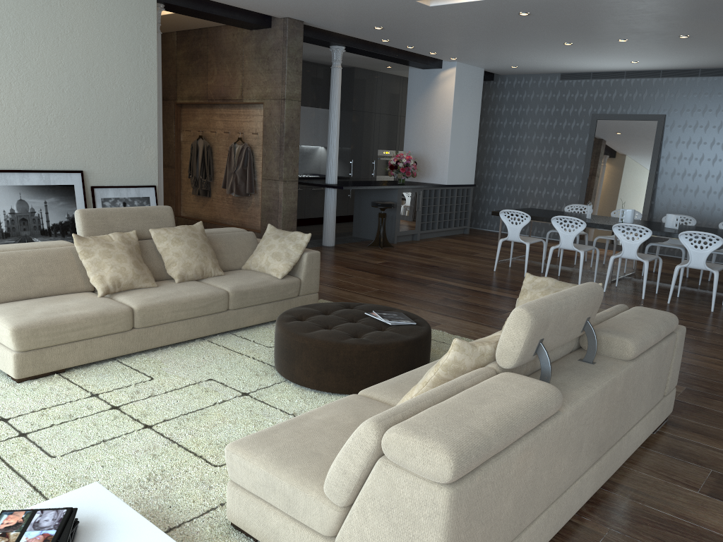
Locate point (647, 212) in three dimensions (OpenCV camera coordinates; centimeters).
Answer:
(475, -98, 1039)

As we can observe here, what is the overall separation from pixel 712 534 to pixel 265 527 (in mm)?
1854

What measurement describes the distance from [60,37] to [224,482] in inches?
184

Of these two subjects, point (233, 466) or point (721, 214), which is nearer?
point (233, 466)

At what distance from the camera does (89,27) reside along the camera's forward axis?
229 inches

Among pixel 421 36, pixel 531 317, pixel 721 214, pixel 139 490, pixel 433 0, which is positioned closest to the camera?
pixel 531 317

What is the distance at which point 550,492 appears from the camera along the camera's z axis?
2.33 meters

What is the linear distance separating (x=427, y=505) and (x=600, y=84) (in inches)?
417

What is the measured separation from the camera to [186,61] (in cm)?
898

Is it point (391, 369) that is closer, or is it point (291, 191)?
point (391, 369)

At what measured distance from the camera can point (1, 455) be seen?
289cm

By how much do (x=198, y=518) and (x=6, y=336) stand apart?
6.40 feet

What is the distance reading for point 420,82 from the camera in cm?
1103

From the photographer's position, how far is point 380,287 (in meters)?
6.89

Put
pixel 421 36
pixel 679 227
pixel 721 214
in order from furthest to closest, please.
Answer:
pixel 721 214
pixel 421 36
pixel 679 227

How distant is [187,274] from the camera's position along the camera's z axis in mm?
4916

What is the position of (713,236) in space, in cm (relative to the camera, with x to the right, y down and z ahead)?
(396, -39, 704)

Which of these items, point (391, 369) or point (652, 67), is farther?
point (652, 67)

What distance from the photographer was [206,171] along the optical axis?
29.8ft

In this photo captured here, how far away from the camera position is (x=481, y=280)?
24.8 feet

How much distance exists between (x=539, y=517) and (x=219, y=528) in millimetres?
1218

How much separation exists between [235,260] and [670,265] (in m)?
7.02

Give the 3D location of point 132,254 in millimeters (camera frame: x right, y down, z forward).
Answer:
(-1689, -122, 4617)
